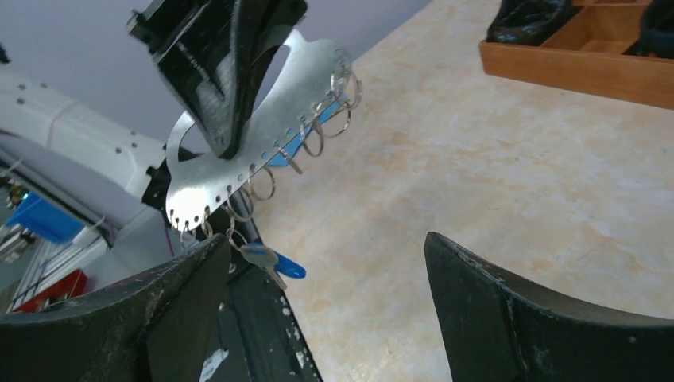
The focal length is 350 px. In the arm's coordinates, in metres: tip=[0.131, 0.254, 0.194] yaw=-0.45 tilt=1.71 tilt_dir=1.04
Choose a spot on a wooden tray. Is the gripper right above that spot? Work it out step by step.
Wooden tray: pixel (581, 61)
Spot straight below the gripper: below the picture
Offset right in the picture: about 0.229 m
Offset up in the picture: about 0.260 m
Picture right, in the arm's axes = (cos(yaw), sin(yaw)) = (cos(-0.45), sin(-0.45)) = (0.900, -0.435)
Picture up, in the arm's axes = (-sin(yaw), cos(yaw)) = (0.435, 0.900)
Move = offset right * picture right + offset up * picture up = 0.229 * (0.900, -0.435) + 0.260 * (0.435, 0.900) = (0.319, 0.134) m
Target = tip + move = (0.131, 0.254) + (0.319, 0.134) = (0.450, 0.388) m
Length of the move = sqrt(0.319^2 + 0.134^2) = 0.346 m
Lined up (within 0.02 m)? 0.346 >= 0.02, so no
